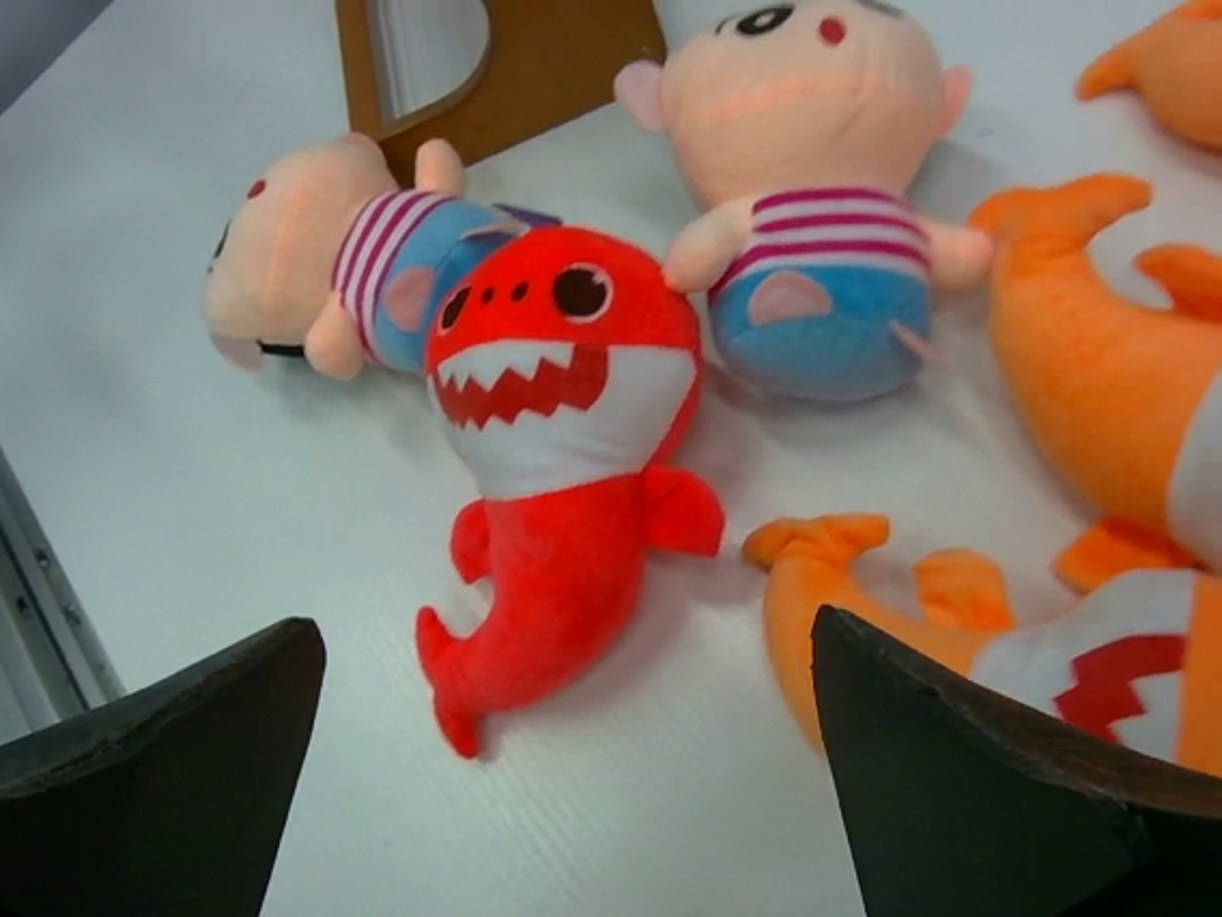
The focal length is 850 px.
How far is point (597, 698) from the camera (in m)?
0.368
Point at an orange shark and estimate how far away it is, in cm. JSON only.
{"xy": [1160, 666], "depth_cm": 22.6}
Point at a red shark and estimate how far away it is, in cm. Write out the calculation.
Location: (562, 349)
Edges: (565, 683), (583, 231)
Size in the image = √((583 - 565)² + (683 - 231)²) = 452 px
Physical size ≈ 17.7 cm
Depth = focal length × physical size / size in the image = 850 × 17.7 / 452 = 33.3 cm
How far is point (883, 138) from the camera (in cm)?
31.9
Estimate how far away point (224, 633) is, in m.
0.446
